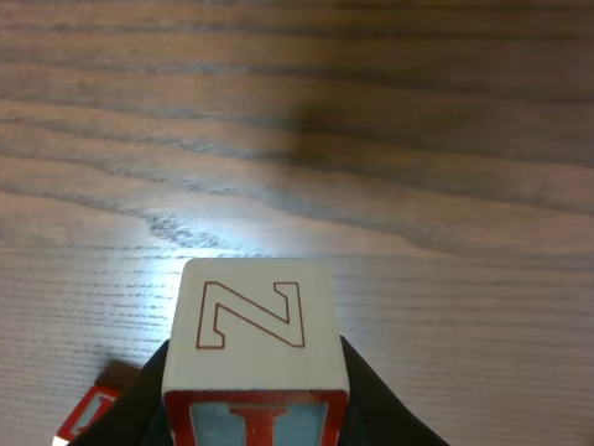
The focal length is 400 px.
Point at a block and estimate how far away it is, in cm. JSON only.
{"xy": [256, 379], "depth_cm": 6.5}
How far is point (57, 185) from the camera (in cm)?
15.1
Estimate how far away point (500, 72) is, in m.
0.120
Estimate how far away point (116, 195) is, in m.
0.149
